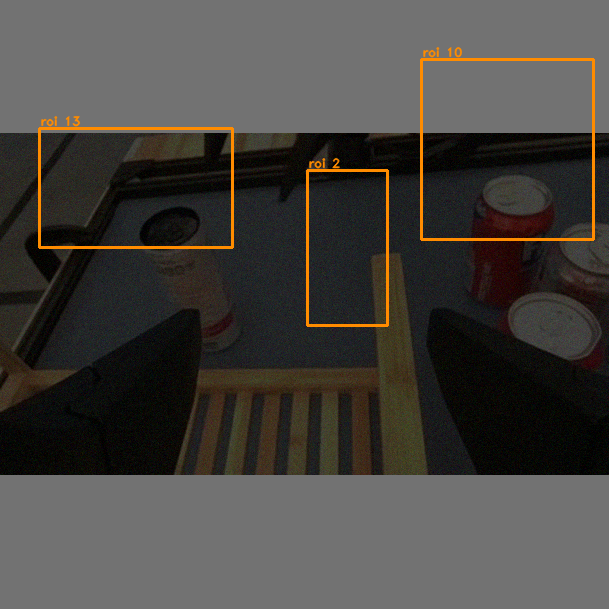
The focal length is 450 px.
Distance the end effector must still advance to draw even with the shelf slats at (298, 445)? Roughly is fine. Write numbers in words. Twenty-one centimetres.
